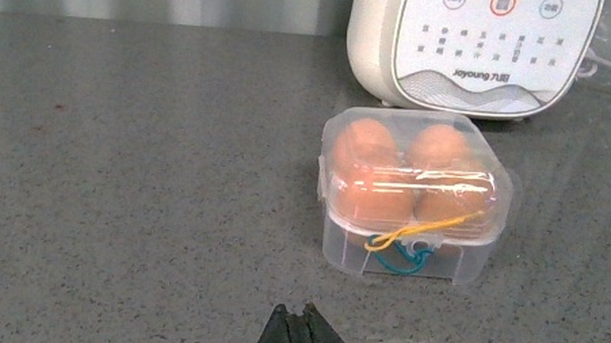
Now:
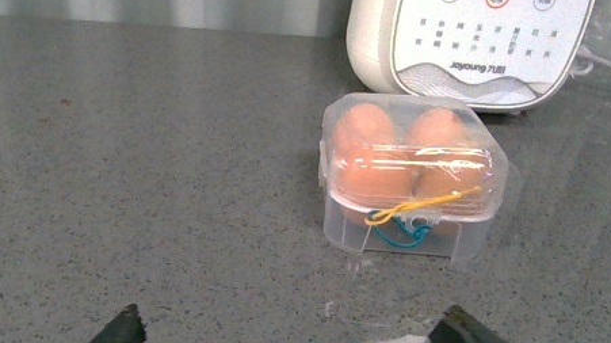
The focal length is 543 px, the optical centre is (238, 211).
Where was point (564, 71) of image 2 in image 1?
[569, 79]
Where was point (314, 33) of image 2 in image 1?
[314, 31]
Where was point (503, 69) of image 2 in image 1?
[507, 77]
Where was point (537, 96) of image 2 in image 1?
[541, 105]
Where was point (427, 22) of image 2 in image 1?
[430, 28]
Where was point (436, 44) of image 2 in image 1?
[439, 51]
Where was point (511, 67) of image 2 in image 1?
[515, 75]
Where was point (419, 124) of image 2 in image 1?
[421, 141]
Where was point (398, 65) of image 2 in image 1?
[400, 72]
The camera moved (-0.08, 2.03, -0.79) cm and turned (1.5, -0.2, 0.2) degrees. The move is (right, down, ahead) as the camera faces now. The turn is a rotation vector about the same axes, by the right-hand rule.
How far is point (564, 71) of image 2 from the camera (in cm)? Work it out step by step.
Match in image 1: (569, 79)
Lens distortion: small
Without the rotation = (569, 79) rotated by (-1.5, 0.2, -0.2) degrees = (569, 93)
Disparity in y = 93 - 71 = 22 px
Pixels from centre = 93 - 211 = -118 px
Depth = (focal length * move down - pixels from centre * move ahead) / disparity = (543 * 2.03 - (-118) * (-0.79)) / 22 = (1102.29 - 93.22) / 22 = 1009.07 / 22 = 45.9 cm
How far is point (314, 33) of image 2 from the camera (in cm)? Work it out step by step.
Match in image 1: (314, 31)
Lens distortion: small
Without the rotation = (314, 31) rotated by (-1.5, 0.2, -0.2) degrees = (315, 46)
Disparity in y = 46 - 33 = 13 px
Pixels from centre = 46 - 211 = -165 px
Depth = (focal length * move down - pixels from centre * move ahead) / disparity = (543 * 2.03 - (-165) * (-0.79)) / 13 = (1102.29 - 130.35) / 13 = 971.94 / 13 = 74.8 cm
